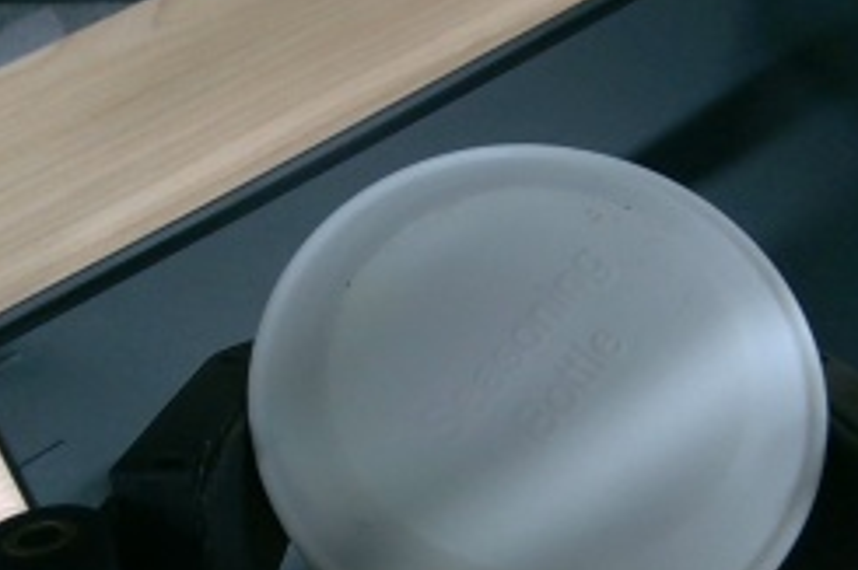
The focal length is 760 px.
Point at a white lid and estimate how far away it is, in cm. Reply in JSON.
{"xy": [541, 396], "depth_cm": 8.2}
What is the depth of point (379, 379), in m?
0.08
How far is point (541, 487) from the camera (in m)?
0.08
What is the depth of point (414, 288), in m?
0.09
